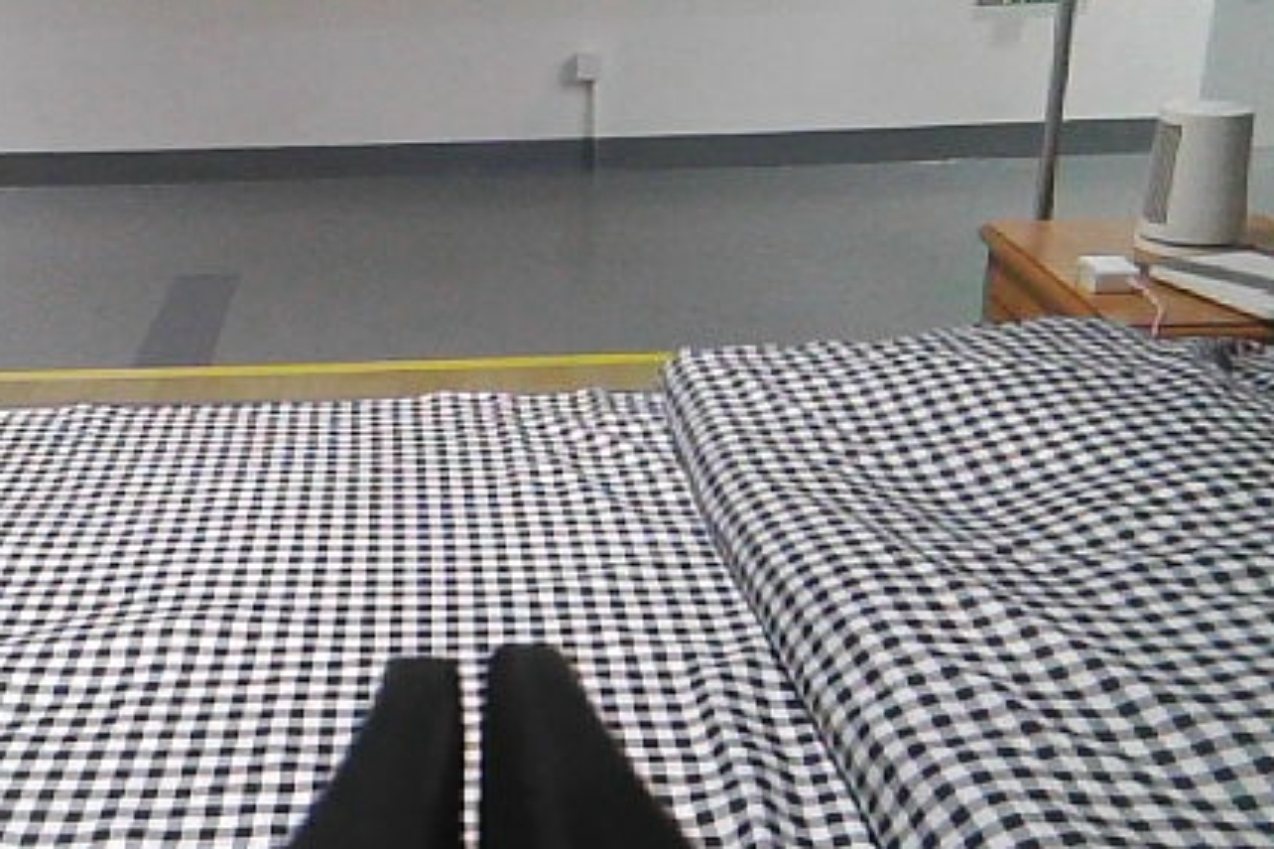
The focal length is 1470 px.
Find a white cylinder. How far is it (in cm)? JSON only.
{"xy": [1204, 135], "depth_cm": 181.2}
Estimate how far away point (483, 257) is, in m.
3.664
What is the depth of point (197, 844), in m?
0.828
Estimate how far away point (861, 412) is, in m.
1.241
